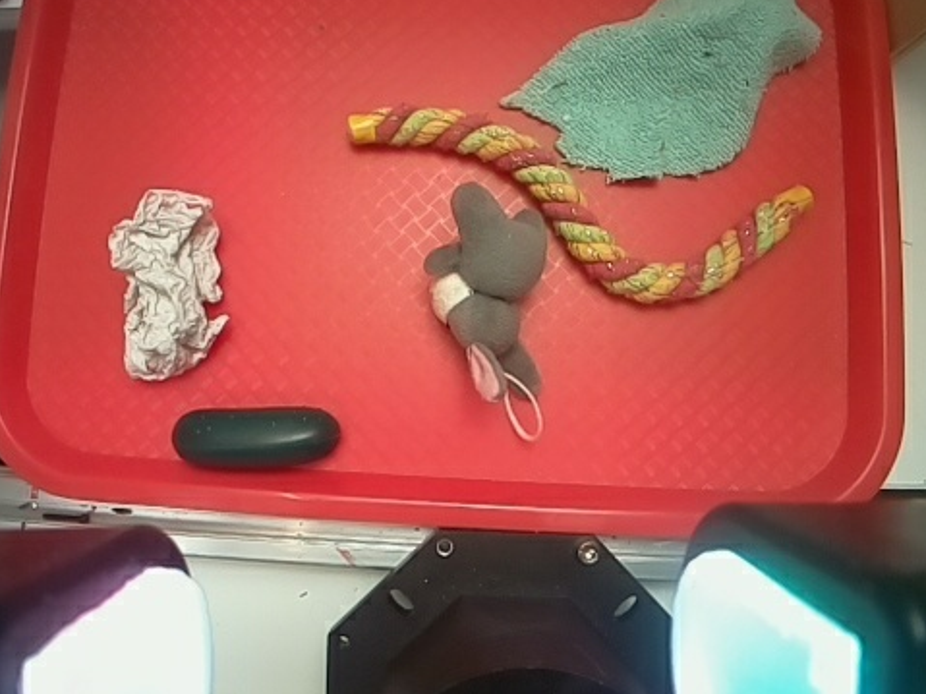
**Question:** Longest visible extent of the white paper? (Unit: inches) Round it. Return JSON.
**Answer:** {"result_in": 3}

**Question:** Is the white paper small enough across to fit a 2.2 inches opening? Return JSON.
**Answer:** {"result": true}

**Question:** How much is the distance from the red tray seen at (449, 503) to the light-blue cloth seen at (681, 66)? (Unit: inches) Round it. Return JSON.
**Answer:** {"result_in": 9}

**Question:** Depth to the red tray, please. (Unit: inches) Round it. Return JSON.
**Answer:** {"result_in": 11}

